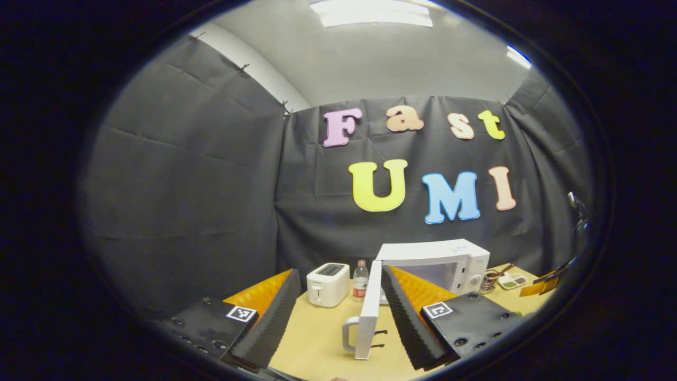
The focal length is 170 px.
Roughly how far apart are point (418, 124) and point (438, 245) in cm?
88.2

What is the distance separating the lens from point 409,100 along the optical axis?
1.041 meters

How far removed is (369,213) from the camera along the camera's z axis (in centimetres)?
93.2

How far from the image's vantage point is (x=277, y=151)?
110.7 centimetres

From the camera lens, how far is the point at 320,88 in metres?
2.270

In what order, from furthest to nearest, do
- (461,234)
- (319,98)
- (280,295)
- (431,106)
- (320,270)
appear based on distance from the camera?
(319,98), (431,106), (461,234), (320,270), (280,295)

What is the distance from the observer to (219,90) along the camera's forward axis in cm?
60.2

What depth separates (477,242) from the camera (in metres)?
0.727

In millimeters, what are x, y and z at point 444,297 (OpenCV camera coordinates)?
(70, 78, 75)

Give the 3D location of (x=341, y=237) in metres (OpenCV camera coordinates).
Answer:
(0.013, 0.286, 0.939)

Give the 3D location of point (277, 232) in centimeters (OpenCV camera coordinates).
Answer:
(-41.0, 28.6, 103.6)

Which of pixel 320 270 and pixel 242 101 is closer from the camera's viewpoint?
pixel 320 270

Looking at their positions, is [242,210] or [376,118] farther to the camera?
[376,118]

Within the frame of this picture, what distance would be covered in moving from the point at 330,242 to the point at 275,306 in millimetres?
903

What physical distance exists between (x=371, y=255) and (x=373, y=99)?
1271 millimetres

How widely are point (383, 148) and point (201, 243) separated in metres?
1.157

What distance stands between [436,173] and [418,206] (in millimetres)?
256

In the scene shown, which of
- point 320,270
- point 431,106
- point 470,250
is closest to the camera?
point 470,250

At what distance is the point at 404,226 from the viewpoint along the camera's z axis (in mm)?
876

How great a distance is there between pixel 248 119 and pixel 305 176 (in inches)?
22.63

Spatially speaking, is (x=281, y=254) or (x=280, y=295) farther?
(x=281, y=254)

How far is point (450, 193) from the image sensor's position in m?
0.838

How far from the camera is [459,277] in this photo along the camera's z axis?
0.434 m
